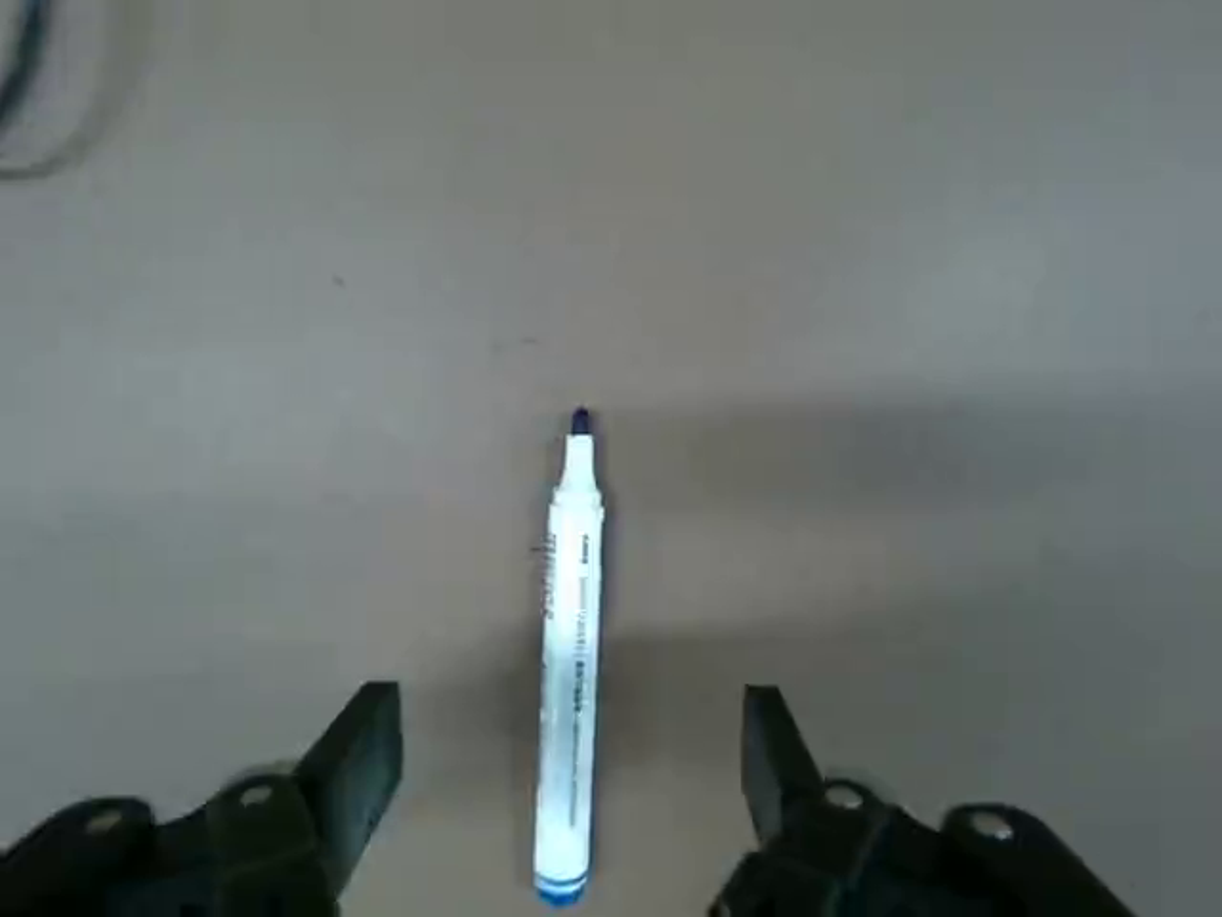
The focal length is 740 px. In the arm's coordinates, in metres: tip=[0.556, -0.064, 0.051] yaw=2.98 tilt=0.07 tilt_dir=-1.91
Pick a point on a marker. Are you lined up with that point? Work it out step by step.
Marker: at (575, 520)
Spot straight below the gripper: (584, 649)
Gap right in the image ≈ -0.002 m
Gap up in the image ≈ 0.034 m
Image right, in the arm's axes = (cos(yaw), sin(yaw)) = (cos(2.98), sin(2.98)) = (-0.987, 0.161)
Image up, in the arm's axes = (-sin(yaw), cos(yaw)) = (-0.161, -0.987)
Move = gap right · image right + gap up · image up = -0.002 · (-0.987, 0.161) + 0.034 · (-0.161, -0.987) = (-0.004, -0.034) m
Goal = tip + move = (0.556, -0.064) + (-0.004, -0.034) = (0.552, -0.098) m
Distance to move = √((-0.004)² + (-0.034)²) = 0.034 m
Lined up (within 0.02 m)? 0.034 ≥ 0.02, so no
